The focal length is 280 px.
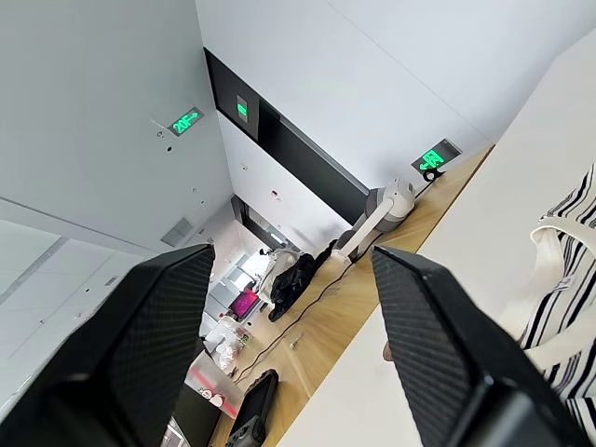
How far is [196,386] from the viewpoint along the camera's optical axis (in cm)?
68.6

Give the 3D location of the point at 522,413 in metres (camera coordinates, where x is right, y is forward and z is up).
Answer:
(0.036, 0.044, -0.028)

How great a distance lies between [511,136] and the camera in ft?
1.787

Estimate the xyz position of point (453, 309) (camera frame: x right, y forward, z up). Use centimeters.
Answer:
(3.3, 6.1, -1.5)

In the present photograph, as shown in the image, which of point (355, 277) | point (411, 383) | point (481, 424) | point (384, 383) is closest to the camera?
point (481, 424)

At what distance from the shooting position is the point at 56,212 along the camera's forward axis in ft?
7.394

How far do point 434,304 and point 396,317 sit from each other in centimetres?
2.1

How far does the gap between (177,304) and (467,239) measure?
42.8 centimetres

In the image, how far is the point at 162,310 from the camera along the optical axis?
69 mm

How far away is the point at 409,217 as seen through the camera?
0.722 m

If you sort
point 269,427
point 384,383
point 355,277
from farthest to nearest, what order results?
1. point 355,277
2. point 269,427
3. point 384,383

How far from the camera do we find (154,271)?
0.232 ft

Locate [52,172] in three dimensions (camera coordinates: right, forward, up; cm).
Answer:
(-175.6, 200.7, 46.9)

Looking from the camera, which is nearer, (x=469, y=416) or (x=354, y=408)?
(x=469, y=416)

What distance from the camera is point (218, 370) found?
0.730m

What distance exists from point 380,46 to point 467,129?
0.584 meters

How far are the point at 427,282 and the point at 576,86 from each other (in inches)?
25.39

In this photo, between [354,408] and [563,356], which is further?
[354,408]

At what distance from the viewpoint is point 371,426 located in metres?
0.301

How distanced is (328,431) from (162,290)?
0.376m

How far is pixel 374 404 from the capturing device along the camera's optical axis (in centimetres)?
32.1

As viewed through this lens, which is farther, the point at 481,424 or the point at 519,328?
the point at 519,328

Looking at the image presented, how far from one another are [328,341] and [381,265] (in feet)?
1.740
